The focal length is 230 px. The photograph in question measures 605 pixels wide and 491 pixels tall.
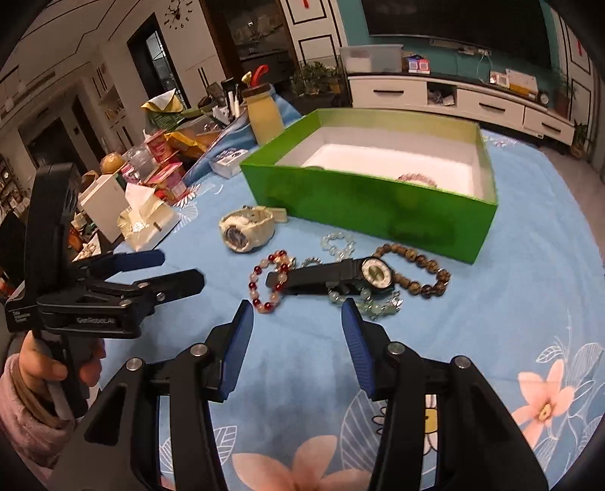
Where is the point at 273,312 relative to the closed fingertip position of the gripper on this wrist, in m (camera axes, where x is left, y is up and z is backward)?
(0.024, -0.024, -0.075)

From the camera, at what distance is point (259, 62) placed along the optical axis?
2.52 meters

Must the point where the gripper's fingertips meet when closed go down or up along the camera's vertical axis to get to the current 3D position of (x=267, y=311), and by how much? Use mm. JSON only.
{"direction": "down", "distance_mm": 22}

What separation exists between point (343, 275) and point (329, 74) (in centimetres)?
202.4

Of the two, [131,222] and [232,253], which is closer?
[232,253]

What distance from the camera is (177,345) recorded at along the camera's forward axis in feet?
0.65

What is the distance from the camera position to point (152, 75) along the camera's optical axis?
2.44m

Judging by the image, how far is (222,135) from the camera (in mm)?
440

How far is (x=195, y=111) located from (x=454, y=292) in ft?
2.29

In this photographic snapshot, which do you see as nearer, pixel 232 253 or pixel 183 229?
pixel 232 253

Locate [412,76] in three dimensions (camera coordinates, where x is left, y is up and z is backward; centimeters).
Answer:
(-82.2, 122.3, -119.9)

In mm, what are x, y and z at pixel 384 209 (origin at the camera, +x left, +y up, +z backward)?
(-78, 33, -201)

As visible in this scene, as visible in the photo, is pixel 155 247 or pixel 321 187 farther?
pixel 155 247

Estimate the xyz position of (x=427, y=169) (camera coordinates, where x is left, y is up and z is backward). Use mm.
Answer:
(-189, 113, -294)

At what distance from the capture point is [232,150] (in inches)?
17.09

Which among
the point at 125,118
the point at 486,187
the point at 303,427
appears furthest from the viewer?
the point at 125,118

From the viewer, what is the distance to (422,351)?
14.6 cm

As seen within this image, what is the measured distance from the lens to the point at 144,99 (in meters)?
2.58

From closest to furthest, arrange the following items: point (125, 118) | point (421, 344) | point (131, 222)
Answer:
point (421, 344) → point (131, 222) → point (125, 118)

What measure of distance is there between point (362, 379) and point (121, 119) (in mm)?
4402

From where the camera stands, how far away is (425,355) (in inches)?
5.65

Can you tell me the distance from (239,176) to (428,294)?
35.2 cm

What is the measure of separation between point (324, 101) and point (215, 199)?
1.59 meters

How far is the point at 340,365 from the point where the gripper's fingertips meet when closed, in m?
0.07

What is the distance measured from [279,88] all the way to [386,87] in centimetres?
233.7

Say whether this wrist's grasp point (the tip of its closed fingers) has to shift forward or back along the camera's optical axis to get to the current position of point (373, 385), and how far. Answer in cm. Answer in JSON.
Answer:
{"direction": "back", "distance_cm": 6.8}

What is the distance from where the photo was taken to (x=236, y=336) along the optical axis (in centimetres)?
8.6
